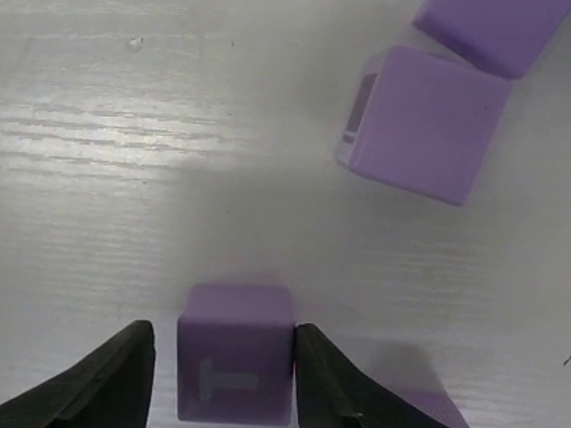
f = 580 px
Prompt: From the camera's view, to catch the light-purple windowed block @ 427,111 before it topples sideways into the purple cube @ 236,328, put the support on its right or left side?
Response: left

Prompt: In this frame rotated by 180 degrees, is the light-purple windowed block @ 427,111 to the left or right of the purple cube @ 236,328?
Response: left

